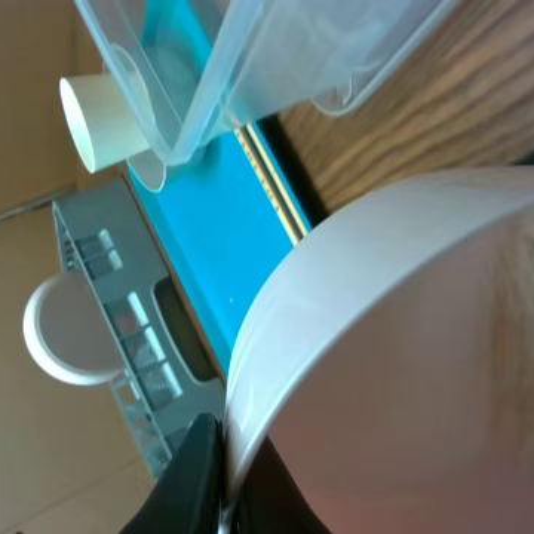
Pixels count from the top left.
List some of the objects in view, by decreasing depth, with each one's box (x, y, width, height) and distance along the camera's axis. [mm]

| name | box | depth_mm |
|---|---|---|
| gray plastic basket | [53, 179, 171, 297] | 641 |
| blue tray | [131, 126, 179, 248] | 436 |
| white cup | [59, 73, 89, 101] | 368 |
| clear plastic container | [76, 0, 381, 166] | 216 |

